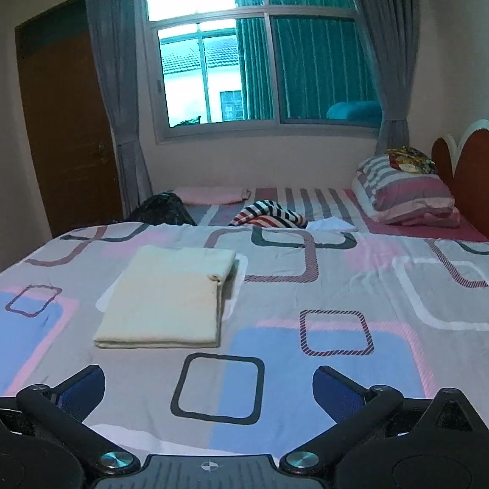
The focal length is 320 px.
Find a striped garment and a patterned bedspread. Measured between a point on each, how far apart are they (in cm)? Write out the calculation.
Striped garment: at (267, 213), depth ≈ 119.4 cm
Patterned bedspread: at (416, 315), depth ≈ 43.1 cm
Offset in the image plane ≈ 35.8 cm
Depth offset = 119.4 - 43.1 = 76.3 cm
Distance = √(offset in the image plane² + depth offset²) = √(35.8² + 76.3²) = 84.3 cm
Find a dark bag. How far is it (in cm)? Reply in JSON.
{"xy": [163, 208], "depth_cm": 120.0}
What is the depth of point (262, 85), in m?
1.848
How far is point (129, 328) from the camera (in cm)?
45.2
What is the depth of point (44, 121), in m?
2.073
